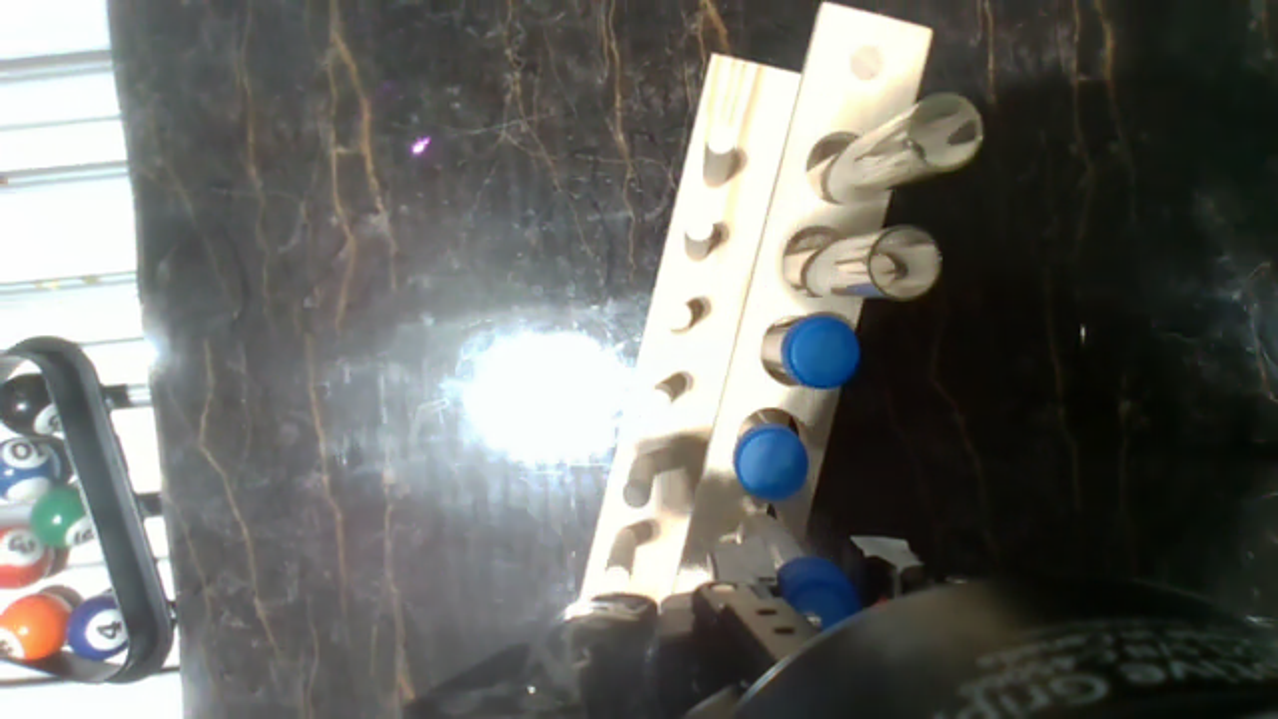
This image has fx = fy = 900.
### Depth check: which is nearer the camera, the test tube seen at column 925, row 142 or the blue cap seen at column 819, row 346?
test tube

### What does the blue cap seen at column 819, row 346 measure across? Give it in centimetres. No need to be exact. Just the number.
2

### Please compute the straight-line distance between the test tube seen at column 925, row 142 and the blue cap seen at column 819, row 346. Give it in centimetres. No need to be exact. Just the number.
7

